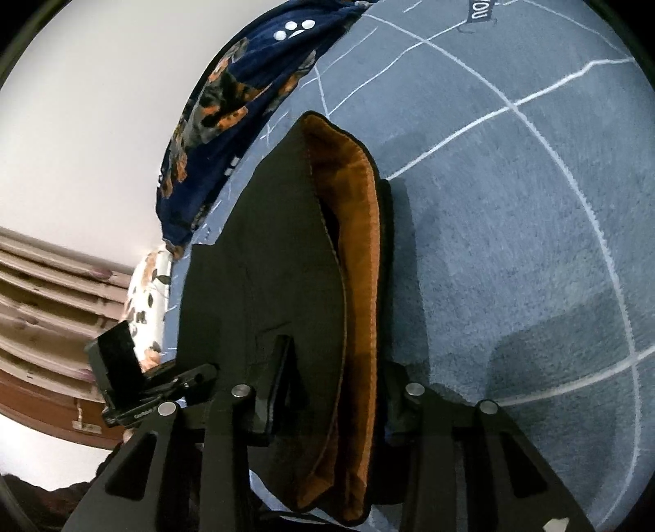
* **the surface at x=413, y=135 z distance from camera (mm):** 130
* **the surface at x=165, y=375 camera range (mm):** 255
* **spatial distance the surface at x=193, y=140 to the surface at x=413, y=135 (mm):** 436
* **measured depth of the surface at x=133, y=258 (mm):** 1003
* **the surface at x=193, y=140 camera range (mm):** 383
* **the surface at x=459, y=474 camera range (mm):** 68
